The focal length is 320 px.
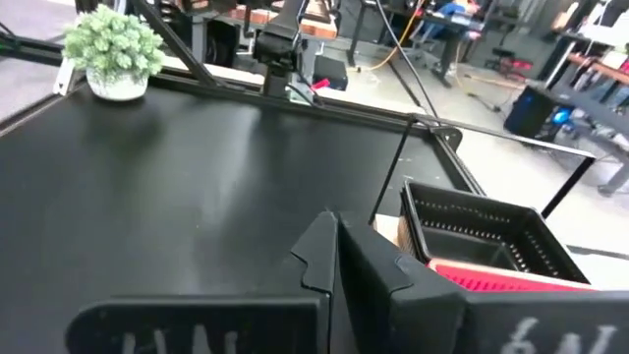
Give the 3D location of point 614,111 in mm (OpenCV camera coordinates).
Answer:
(2708, -595, 2821)

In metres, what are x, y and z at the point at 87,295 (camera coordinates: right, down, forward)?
(-0.212, 0.111, 0.300)

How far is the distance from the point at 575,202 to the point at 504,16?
2752 millimetres

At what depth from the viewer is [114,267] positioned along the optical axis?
0.328 meters

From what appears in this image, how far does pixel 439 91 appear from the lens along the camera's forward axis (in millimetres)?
3824

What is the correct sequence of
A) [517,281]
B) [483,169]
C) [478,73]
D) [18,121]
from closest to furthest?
1. [517,281]
2. [18,121]
3. [483,169]
4. [478,73]

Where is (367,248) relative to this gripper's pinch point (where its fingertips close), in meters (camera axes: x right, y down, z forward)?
(0.003, -0.002, -0.031)

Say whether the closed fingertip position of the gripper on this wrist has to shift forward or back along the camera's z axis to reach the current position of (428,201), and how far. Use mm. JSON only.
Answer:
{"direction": "forward", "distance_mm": 248}

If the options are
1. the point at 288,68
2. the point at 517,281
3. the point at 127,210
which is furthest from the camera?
the point at 288,68

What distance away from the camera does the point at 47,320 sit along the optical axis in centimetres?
27.6

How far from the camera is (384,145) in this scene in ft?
2.252

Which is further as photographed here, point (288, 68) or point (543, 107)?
point (543, 107)

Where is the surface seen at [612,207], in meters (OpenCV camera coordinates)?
(2.276, 0.223, 2.385)

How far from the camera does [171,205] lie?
42.0 cm

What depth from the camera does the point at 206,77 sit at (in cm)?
72.4

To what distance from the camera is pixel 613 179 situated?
8.492 feet

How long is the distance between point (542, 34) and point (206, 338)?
16.860 ft

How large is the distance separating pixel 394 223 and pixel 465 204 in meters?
0.084

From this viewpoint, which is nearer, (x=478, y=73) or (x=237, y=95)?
(x=237, y=95)

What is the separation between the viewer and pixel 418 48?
4.332 meters

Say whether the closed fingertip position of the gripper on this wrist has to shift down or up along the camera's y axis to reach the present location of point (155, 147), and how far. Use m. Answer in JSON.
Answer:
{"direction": "up", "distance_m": 0.070}

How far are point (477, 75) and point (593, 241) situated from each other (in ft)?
9.821

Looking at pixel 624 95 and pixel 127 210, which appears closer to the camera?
pixel 127 210

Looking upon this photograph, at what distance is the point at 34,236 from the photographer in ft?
1.120

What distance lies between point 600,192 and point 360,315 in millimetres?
3424

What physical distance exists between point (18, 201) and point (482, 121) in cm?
361.7

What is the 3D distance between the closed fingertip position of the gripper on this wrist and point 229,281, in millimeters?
269
